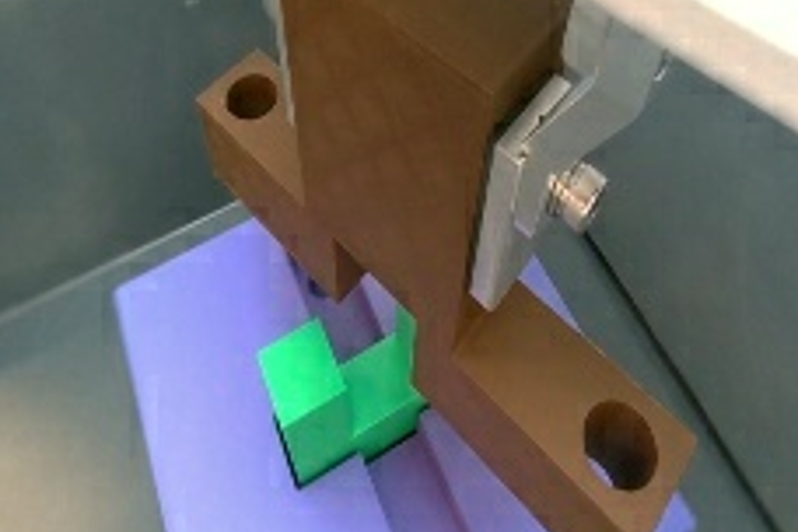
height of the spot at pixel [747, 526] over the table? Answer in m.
0.000

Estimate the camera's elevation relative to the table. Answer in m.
0.320

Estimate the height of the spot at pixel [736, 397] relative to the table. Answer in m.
0.022

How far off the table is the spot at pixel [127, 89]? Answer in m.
0.081

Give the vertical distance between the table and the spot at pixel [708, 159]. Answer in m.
0.068

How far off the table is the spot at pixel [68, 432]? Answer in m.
0.000

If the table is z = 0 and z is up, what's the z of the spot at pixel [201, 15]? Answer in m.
0.098

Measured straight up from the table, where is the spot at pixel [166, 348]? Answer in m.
0.052

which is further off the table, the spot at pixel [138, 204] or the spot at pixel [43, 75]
spot at pixel [43, 75]

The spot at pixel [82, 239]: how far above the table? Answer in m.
0.019

